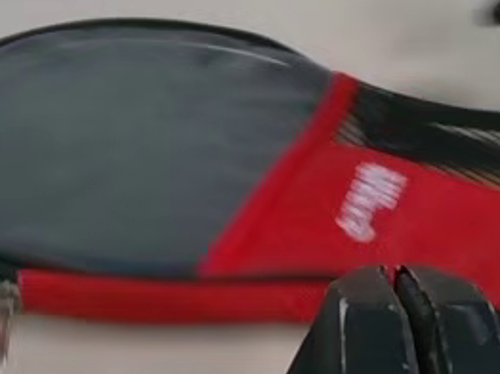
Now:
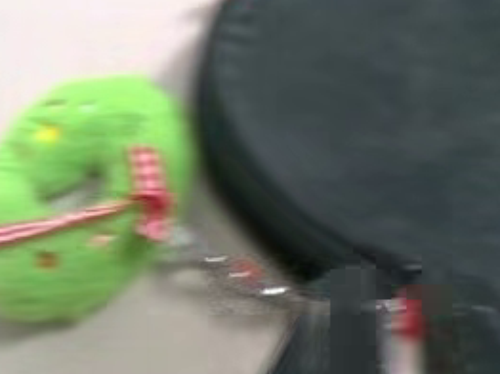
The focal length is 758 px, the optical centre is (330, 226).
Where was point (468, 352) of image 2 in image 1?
on the gripper
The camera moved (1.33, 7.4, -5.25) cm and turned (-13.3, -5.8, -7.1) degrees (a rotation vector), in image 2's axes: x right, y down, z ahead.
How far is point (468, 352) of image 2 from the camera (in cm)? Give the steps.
Same point in image 1: it moves with the camera, so can't triangulate
Depth: about 7.5 cm
